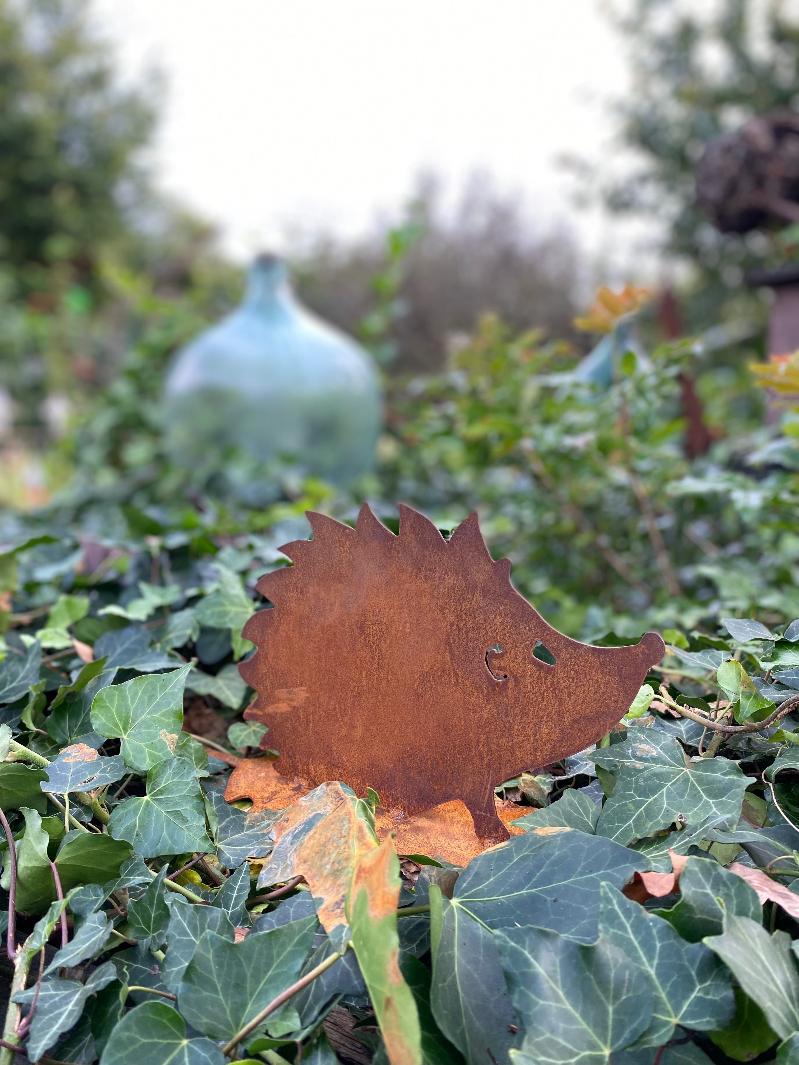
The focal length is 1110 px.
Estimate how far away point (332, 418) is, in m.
1.738
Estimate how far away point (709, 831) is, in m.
0.485
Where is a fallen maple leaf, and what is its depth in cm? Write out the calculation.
Location: (321, 848)
Edges: (324, 929), (330, 783)
Span in pixels = sqrt((330 - 324)^2 + (929 - 783)^2) = 146 px
True span: about 6.4 cm
Depth = focal length * true span / span in pixels = 1110 * 6.4 / 146 = 48.7 cm
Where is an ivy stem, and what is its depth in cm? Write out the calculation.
Location: (278, 1001)
Edges: (224, 1052), (342, 953)
Span in pixels = sqrt((342 - 224)^2 + (1052 - 953)^2) = 154 px
True span: about 6.0 cm
Depth = focal length * true span / span in pixels = 1110 * 6.0 / 154 = 43.2 cm
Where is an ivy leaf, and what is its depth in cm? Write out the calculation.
Location: (544, 881)
Edges: (453, 896), (647, 866)
Span in pixels = sqrt((647 - 453)^2 + (896 - 866)^2) = 196 px
True span: about 8.2 cm
Depth = focal length * true span / span in pixels = 1110 * 8.2 / 196 = 46.4 cm
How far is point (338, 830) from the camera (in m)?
0.487
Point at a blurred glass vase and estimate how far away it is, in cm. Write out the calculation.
Location: (273, 395)
Edges: (171, 372), (379, 419)
Span in pixels = sqrt((379 - 171)^2 + (419 - 372)^2) = 213 px
True span: about 33.0 cm
Depth = focal length * true span / span in pixels = 1110 * 33.0 / 213 = 172.0 cm
